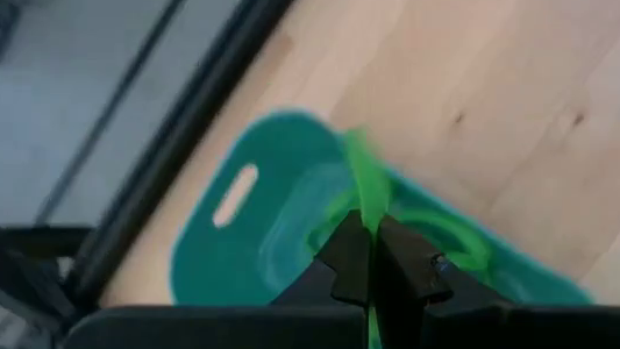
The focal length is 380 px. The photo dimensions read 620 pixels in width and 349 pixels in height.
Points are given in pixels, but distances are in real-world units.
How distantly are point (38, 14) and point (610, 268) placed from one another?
7.736ft

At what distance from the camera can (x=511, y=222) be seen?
6.60 inches

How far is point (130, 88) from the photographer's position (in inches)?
60.31

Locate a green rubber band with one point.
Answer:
[363, 183]

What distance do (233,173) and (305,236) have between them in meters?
0.058

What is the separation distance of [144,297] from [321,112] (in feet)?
0.545

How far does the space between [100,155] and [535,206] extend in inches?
66.77

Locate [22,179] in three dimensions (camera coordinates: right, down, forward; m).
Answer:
(-1.295, 0.023, 1.766)

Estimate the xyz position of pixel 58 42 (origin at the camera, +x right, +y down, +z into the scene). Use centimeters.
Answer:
(-114.5, -60.4, 176.5)

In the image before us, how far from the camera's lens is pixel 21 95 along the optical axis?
183.8 cm

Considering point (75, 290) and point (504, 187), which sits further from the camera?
point (75, 290)

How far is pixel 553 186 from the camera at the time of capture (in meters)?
0.162

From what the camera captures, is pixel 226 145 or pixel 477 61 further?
pixel 226 145

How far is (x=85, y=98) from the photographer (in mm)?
1648

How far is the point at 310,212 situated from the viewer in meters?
0.205

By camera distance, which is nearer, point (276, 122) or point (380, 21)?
point (276, 122)

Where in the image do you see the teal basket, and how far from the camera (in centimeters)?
[262,234], 20.6 centimeters

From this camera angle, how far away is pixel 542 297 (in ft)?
0.488

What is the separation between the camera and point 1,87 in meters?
1.912
